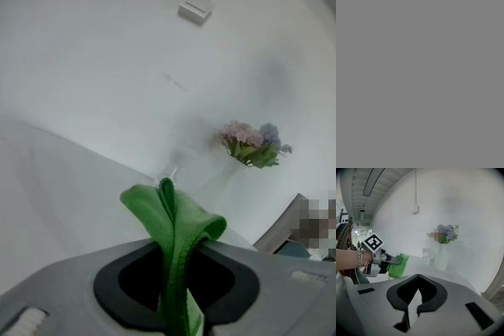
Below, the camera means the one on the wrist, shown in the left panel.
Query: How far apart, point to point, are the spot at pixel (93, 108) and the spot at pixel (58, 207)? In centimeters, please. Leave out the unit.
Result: 31.6
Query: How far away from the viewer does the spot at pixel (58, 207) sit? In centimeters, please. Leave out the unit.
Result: 17.6
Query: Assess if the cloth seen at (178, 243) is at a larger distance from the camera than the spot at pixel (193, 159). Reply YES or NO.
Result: NO.
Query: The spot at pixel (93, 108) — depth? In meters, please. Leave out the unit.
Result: 0.361
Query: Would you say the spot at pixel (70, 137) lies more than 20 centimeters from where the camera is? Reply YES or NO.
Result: YES.
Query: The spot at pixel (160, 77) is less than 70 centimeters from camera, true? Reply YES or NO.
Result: YES.
